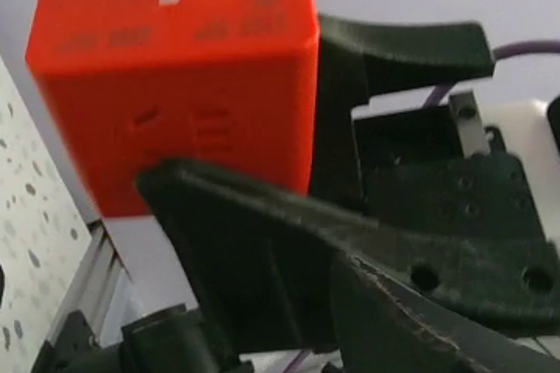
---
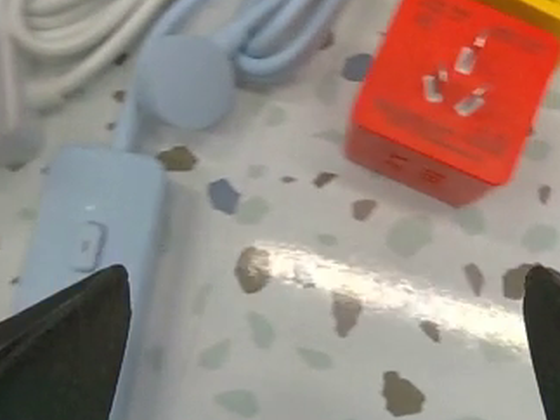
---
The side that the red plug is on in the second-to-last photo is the left.
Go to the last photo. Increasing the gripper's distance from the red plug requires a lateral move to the left.
